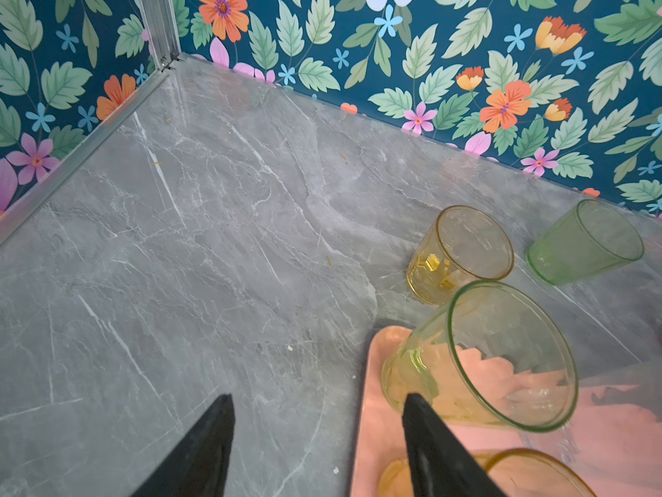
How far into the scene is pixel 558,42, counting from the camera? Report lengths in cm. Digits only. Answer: 41.5
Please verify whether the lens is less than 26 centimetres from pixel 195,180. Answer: Nope
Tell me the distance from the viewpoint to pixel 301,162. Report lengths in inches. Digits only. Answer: 16.4
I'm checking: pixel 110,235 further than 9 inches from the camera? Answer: Yep
